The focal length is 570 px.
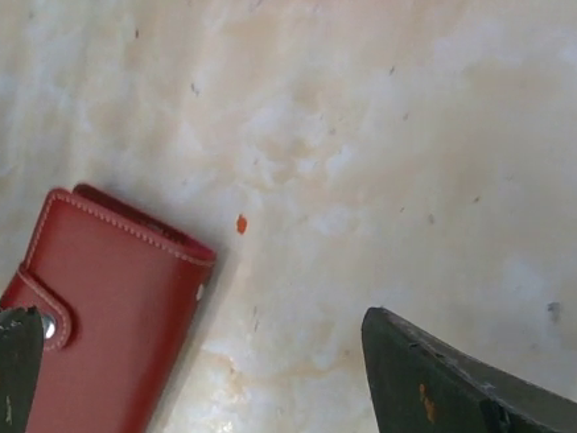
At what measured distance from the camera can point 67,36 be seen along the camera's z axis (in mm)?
285

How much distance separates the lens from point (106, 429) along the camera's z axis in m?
0.217

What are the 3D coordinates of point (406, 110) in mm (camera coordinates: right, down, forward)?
(39, -36, 202)

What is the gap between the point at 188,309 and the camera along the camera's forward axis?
21.7 centimetres

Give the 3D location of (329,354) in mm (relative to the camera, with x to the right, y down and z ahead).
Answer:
(14, 48, 201)

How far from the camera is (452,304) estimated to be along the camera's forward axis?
18.6 centimetres

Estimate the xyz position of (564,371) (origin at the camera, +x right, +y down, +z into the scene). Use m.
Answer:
(0.077, 0.044, 0.171)

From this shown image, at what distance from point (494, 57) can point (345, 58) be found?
5.0 centimetres

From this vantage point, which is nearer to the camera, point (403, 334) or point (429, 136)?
point (403, 334)

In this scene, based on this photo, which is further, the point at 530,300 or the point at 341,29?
the point at 341,29

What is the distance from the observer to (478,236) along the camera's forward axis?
0.611 ft

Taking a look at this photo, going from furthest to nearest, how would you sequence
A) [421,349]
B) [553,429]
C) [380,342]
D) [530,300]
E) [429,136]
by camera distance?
[429,136]
[530,300]
[380,342]
[421,349]
[553,429]

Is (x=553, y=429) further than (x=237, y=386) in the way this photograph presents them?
No

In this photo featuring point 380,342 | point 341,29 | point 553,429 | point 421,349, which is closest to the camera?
point 553,429

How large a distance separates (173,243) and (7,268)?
0.127 meters

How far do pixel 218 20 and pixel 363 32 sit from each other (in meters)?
0.066

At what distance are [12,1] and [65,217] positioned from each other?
0.165 meters

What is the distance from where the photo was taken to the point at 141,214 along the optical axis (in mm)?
230

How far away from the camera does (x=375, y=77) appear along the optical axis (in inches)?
8.22

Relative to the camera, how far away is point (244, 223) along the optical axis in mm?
223

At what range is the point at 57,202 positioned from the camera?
22.5 cm

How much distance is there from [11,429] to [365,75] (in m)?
0.161

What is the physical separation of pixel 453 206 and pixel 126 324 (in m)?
0.126
